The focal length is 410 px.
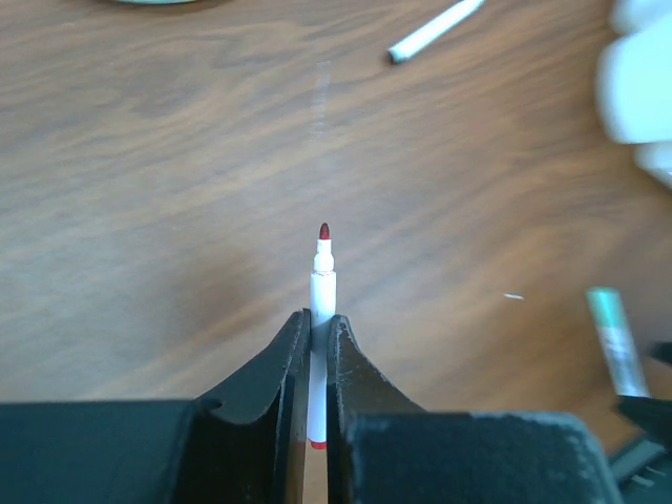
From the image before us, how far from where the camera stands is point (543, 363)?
0.311 metres

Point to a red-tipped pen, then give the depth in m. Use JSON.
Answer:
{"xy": [322, 275], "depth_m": 0.142}

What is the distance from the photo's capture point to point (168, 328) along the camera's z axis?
23.0cm

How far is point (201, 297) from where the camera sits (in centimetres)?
23.5

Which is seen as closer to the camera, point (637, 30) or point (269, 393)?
point (269, 393)

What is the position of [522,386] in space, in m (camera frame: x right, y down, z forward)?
(0.135, 0.099, 0.306)

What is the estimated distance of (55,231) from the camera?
0.694ft

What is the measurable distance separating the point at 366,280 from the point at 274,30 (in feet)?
0.529

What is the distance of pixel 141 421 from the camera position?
0.107ft

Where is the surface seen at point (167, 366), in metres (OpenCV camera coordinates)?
(-0.099, 0.063, 0.231)

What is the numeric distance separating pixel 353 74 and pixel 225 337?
18.0 cm

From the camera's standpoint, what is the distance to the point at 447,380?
0.286 m

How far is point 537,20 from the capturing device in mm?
297

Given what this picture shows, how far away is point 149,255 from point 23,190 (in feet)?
0.223

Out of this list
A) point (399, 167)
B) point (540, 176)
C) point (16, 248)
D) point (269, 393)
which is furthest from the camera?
point (540, 176)

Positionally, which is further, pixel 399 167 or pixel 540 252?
pixel 540 252

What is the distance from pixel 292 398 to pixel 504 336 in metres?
0.255

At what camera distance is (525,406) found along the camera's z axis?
30.7 centimetres
